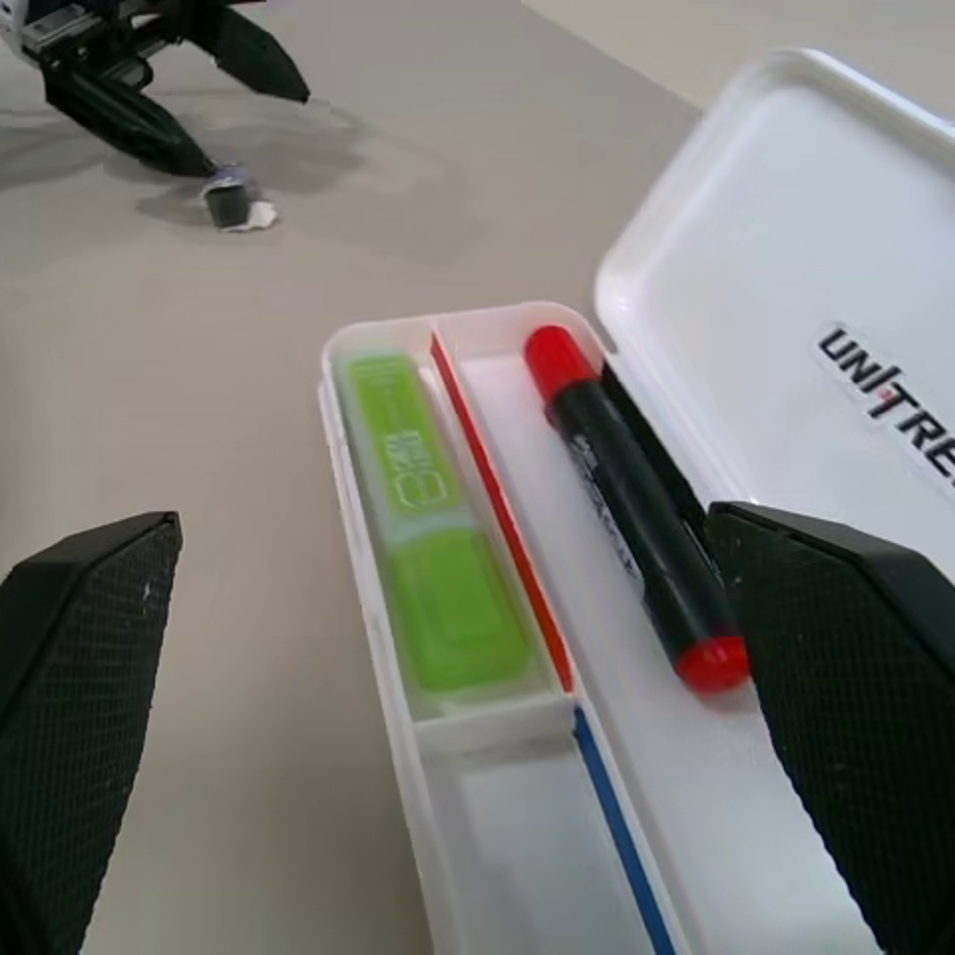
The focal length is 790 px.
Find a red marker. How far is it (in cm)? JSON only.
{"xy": [683, 595], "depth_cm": 18.2}
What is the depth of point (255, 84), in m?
0.36
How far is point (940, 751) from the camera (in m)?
0.06
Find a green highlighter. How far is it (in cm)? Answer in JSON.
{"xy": [454, 615], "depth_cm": 18.1}
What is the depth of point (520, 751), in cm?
17.5
